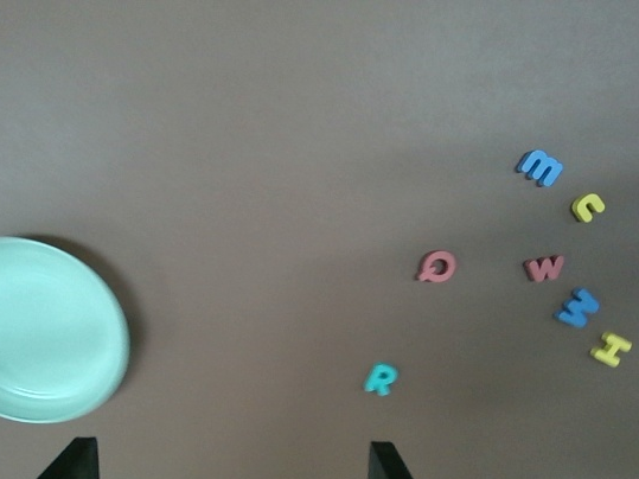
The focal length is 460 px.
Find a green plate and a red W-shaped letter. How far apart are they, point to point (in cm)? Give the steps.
Green plate: at (24, 331), depth ≈ 47.7 cm
Red W-shaped letter: at (548, 267), depth ≈ 47.0 cm
Offset in the image plane ≈ 54.7 cm
Depth offset = 47.7 - 47.0 = 0.7 cm
Total distance = √(offset in the image plane² + depth offset²) = √(54.7² + 0.7²) = 54.7 cm
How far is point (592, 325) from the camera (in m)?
0.498
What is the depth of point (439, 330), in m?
0.494
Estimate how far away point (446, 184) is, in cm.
44.9
